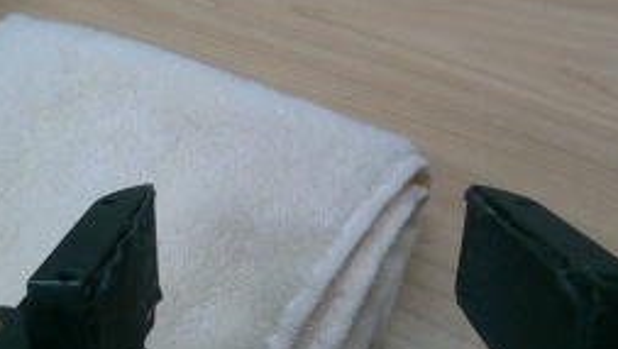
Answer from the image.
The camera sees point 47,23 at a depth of 0.173 m.
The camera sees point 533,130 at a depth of 0.193 m.
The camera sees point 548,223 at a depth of 0.085 m.
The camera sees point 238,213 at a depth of 0.129 m.
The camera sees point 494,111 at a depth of 0.200 m.
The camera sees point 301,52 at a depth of 0.228 m.
